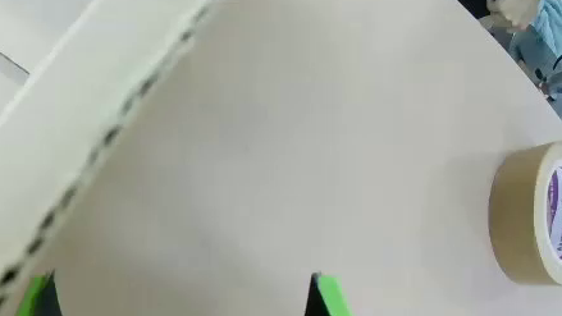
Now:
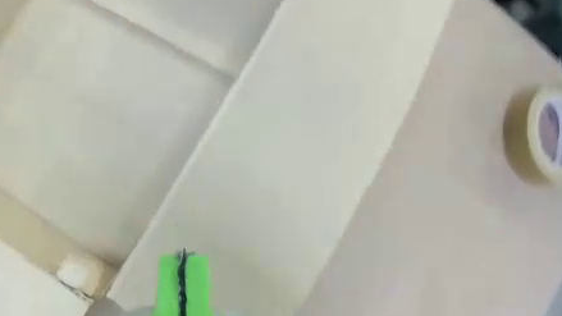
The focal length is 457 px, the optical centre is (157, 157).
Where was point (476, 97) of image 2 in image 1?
[457, 159]
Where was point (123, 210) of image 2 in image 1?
out of view
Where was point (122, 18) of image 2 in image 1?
out of view
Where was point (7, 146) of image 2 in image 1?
out of view
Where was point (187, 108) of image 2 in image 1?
out of view
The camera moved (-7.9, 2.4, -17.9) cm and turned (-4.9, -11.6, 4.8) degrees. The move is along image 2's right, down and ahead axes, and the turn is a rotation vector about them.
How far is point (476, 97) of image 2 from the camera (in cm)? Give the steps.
Match in image 1: (457, 159)
Lens distortion: too large to triangulate
Estimated depth ≈ 41.2 cm
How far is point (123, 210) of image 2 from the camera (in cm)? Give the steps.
Match in image 1: out of view, so can't triangulate
Estimated depth ≈ 44.2 cm
